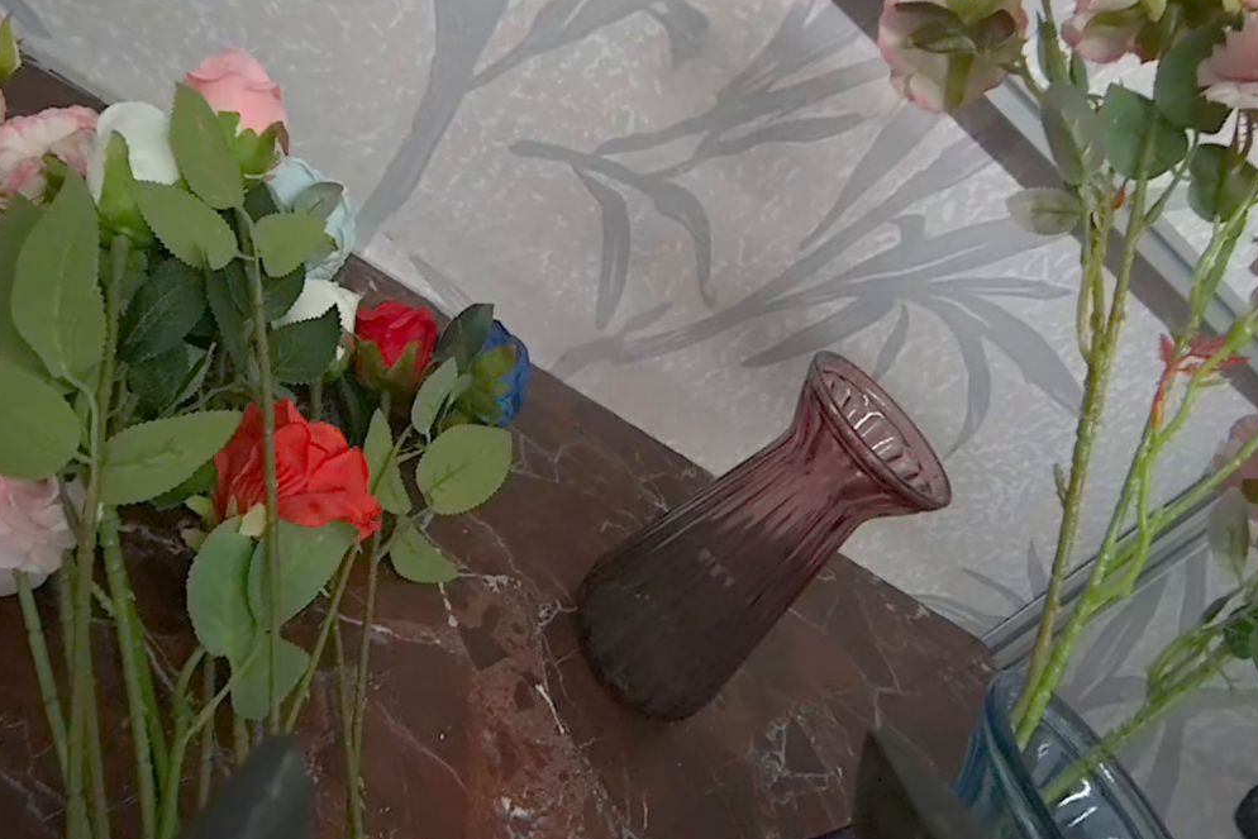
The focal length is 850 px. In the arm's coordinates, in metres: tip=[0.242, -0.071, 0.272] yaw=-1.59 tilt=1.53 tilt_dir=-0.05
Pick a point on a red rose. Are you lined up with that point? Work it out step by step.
Red rose: pixel (325, 477)
Spot straight below the gripper: below the image
Gap right in the image: about 0.019 m
Gap up in the image: about 0.240 m
Image right, in the arm's axes = (cos(yaw), sin(yaw)) = (cos(-1.59), sin(-1.59)) = (-0.019, -1.000)
Image up, in the arm's axes = (-sin(yaw), cos(yaw)) = (1.000, -0.019)
Move = gap right * image right + gap up * image up = 0.019 * (-0.019, -1.000) + 0.240 * (1.000, -0.019) = (0.240, -0.024) m
Goal = tip + move = (0.242, -0.071) + (0.240, -0.024) = (0.482, -0.095) m
Length of the move = sqrt(0.240^2 + (-0.024)^2) = 0.241 m
Lined up (within 0.02 m)? 0.241 >= 0.02, so no
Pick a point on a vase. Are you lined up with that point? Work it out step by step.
Vase: pixel (705, 577)
Spot straight below the gripper: below the image
Gap right in the image: about 0.230 m
Gap up in the image: about 0.283 m
Image right, in the arm's axes = (cos(yaw), sin(yaw)) = (cos(-1.59), sin(-1.59)) = (-0.019, -1.000)
Image up, in the arm's axes = (-sin(yaw), cos(yaw)) = (1.000, -0.019)
Move = gap right * image right + gap up * image up = 0.230 * (-0.019, -1.000) + 0.283 * (1.000, -0.019) = (0.279, -0.235) m
Goal = tip + move = (0.242, -0.071) + (0.279, -0.235) = (0.521, -0.306) m
Length of the move = sqrt(0.279^2 + (-0.235)^2) = 0.365 m
Lined up (within 0.02 m)? 0.365 >= 0.02, so no
